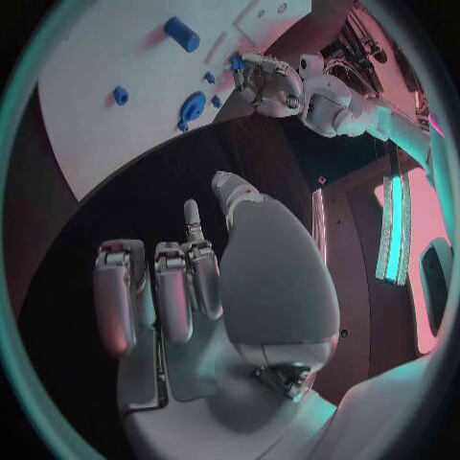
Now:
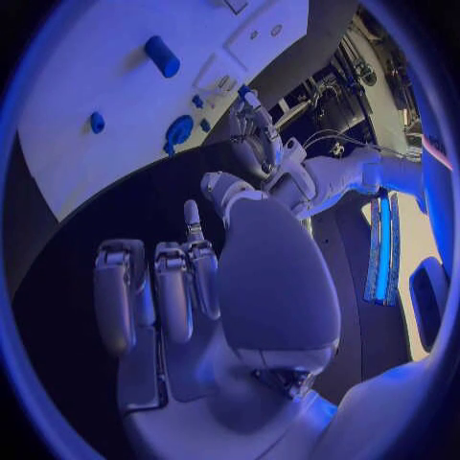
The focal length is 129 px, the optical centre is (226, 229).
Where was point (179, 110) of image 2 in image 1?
[192, 87]
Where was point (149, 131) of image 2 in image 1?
[164, 108]
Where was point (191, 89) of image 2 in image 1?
[203, 66]
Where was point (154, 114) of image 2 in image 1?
[170, 91]
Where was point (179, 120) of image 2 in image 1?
[192, 97]
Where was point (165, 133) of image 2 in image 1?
[179, 110]
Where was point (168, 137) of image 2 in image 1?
[181, 114]
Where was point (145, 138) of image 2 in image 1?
[160, 115]
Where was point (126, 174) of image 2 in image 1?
[142, 152]
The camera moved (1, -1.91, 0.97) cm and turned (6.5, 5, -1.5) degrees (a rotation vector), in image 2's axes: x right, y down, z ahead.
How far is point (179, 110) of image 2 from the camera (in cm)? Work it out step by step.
Match in image 1: (192, 87)
Lens distortion: too large to triangulate
Estimated depth: about 17.7 cm
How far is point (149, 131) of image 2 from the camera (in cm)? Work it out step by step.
Match in image 1: (164, 108)
Lens distortion: too large to triangulate
Estimated depth: about 16.3 cm
